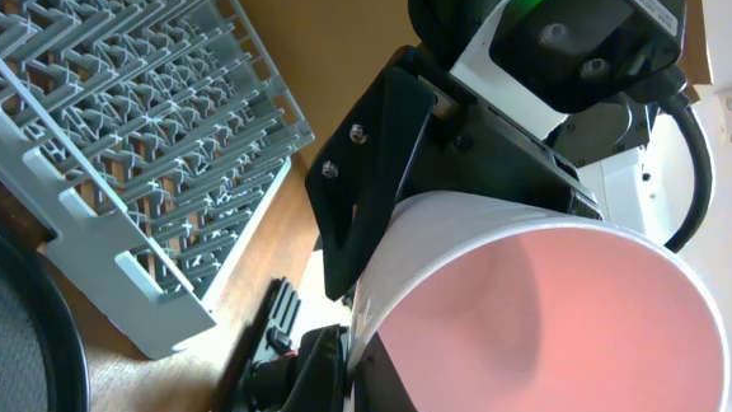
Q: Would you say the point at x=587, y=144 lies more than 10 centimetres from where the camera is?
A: Yes.
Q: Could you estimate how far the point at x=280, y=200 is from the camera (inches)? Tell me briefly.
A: The distance between the lens and the point at x=280, y=200 is 31.6 inches.
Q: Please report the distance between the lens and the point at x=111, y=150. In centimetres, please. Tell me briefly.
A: The camera is separated from the point at x=111, y=150 by 45.4 centimetres.
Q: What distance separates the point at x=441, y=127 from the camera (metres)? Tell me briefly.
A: From where the picture was taken, the point at x=441, y=127 is about 0.168 metres away.
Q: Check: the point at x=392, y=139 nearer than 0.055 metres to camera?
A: No.
